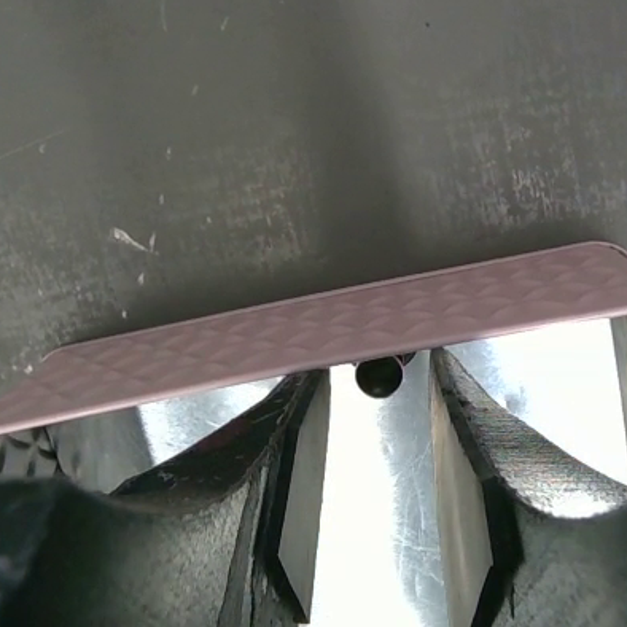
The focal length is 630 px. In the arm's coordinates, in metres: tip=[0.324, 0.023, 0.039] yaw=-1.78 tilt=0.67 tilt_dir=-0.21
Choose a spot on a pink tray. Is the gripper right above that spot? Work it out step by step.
Pink tray: pixel (589, 280)
Spot straight below the gripper: (380, 363)
Error right in the image: about 0.048 m
Error up in the image: about 0.021 m
Image right, in the arm's axes = (cos(yaw), sin(yaw)) = (cos(-1.78), sin(-1.78)) = (-0.208, -0.978)
Image up, in the arm's axes = (-sin(yaw), cos(yaw)) = (0.978, -0.208)
Move = error right * image right + error up * image up = 0.048 * (-0.208, -0.978) + 0.021 * (0.978, -0.208) = (0.011, -0.051) m
New position = tip + move = (0.324, 0.023) + (0.011, -0.051) = (0.335, -0.028) m
Length of the move = sqrt(0.011^2 + (-0.051)^2) = 0.052 m
Lined up (within 0.02 m)? 0.052 >= 0.02, so no
